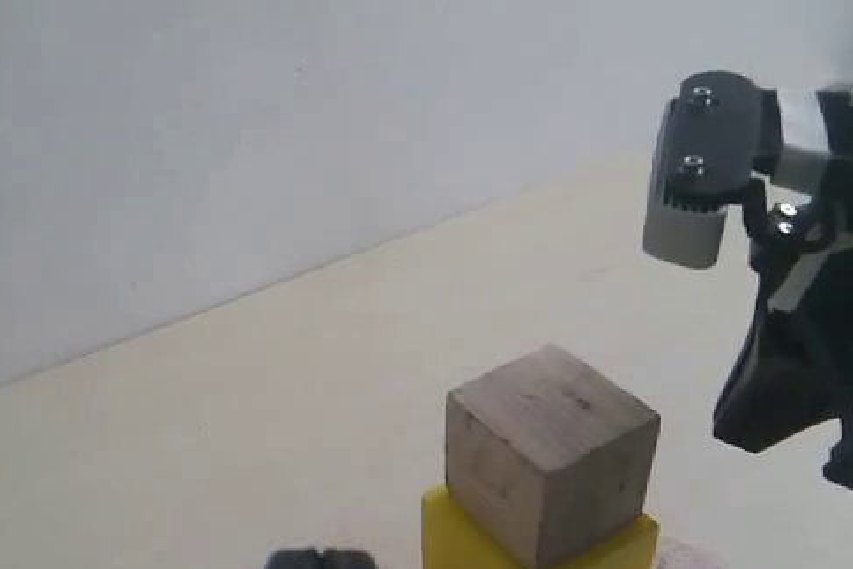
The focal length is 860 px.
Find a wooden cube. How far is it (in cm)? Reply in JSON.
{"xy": [547, 444], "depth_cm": 27.6}
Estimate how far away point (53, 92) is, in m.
0.56
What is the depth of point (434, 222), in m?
0.79
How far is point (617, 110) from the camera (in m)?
0.84
